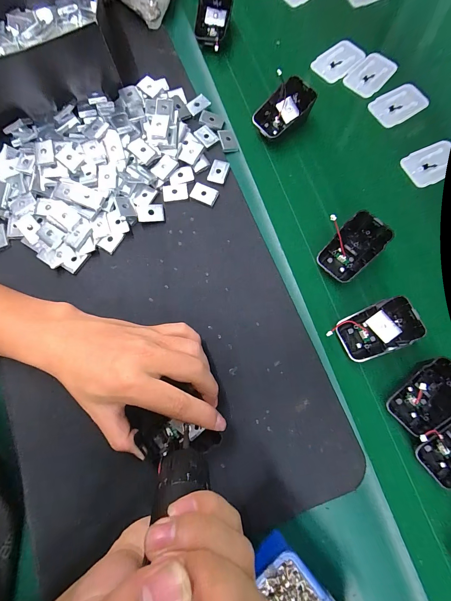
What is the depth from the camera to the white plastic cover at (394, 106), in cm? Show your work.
Edges: (375, 119), (420, 91)
Real size parallel to the image plane ≈ 6.7 cm
Size in the image = √((420 - 375)² + (119 - 91)²) = 53 px
Focal length ≈ 280 px
Distance = focal length · real size / size in the image = 280 · 6.7 / 53 = 35.4 cm
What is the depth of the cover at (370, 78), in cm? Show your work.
Edges: (386, 57), (353, 92)
Real size parallel to the image plane ≈ 6.3 cm
Size in the image = √((386 - 353)² + (92 - 57)²) = 48 px
Distance = focal length · real size / size in the image = 280 · 6.3 / 48 = 36.8 cm
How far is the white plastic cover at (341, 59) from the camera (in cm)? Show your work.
Edges: (319, 77), (354, 44)
Real size parallel to the image plane ≈ 6.5 cm
Size in the image = √((354 - 319)² + (77 - 44)²) = 48 px
Distance = focal length · real size / size in the image = 280 · 6.5 / 48 = 37.9 cm
